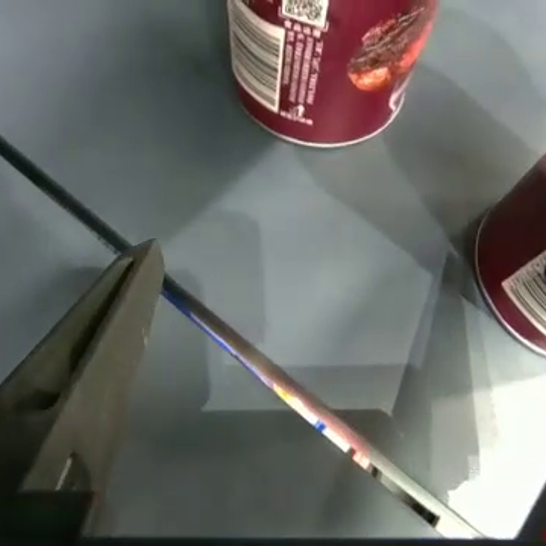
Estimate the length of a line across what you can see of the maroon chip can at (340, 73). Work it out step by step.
True size ≈ 5.9 cm
Edges: (234, 73), (410, 73)
Apparent size = 410 − 234 = 176 px
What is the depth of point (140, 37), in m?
0.195
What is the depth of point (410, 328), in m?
0.163
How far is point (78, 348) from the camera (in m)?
0.092
